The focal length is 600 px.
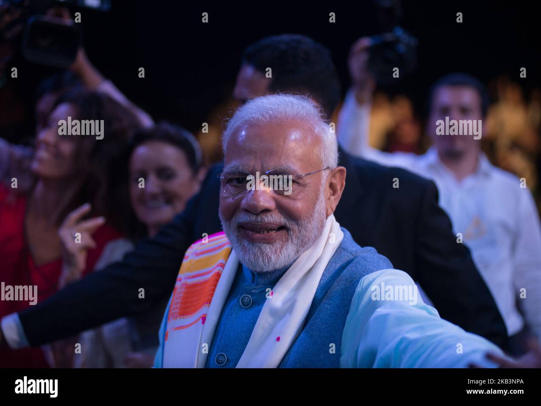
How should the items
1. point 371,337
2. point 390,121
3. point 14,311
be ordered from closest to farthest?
point 371,337, point 14,311, point 390,121

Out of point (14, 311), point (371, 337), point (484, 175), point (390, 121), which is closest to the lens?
point (371, 337)

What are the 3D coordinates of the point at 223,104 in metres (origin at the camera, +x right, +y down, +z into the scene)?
(-0.23, -0.47, 2.87)

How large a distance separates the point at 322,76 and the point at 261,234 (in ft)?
2.66

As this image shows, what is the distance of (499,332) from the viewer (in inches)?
76.2

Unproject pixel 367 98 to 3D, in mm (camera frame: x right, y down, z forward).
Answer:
(510, -549, 3146)

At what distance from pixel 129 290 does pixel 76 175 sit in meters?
0.90

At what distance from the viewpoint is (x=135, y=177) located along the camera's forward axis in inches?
104

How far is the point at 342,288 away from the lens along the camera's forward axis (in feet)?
4.83

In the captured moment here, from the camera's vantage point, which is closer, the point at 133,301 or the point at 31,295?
the point at 133,301

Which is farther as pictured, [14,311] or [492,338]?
[14,311]

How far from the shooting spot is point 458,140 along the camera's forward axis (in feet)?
10.6

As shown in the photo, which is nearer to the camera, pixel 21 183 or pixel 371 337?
pixel 371 337

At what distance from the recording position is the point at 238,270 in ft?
5.58

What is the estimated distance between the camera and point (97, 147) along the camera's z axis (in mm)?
2815

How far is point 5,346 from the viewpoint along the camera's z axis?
7.91 feet

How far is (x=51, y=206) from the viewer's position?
9.18ft

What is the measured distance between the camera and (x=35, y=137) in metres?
2.93

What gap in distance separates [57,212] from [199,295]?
4.57 feet

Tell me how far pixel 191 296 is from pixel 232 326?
0.18 m

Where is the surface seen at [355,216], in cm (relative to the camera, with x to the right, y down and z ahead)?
(27, 4, 193)

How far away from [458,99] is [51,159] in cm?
211

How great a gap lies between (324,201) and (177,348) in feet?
1.84
